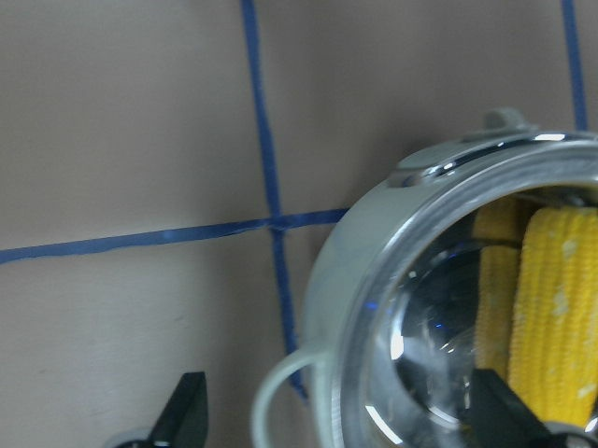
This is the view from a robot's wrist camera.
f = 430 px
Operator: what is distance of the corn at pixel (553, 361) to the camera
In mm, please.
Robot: 246
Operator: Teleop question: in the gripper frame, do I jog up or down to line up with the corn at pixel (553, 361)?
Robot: down
